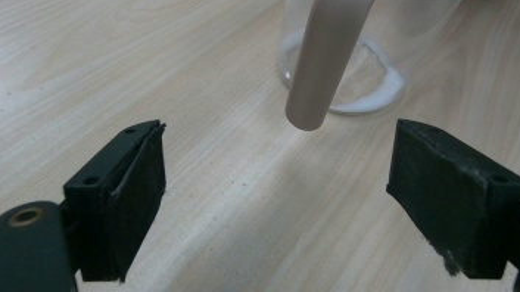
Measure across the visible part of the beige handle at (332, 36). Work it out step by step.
Physical size ≈ 1.8 cm
Endpoints: (307, 24), (353, 46)
Apparent size = √((353 - 307)² + (46 - 24)²) = 51 px
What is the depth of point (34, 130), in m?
0.158
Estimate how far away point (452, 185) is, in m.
0.071
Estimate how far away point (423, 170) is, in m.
0.081
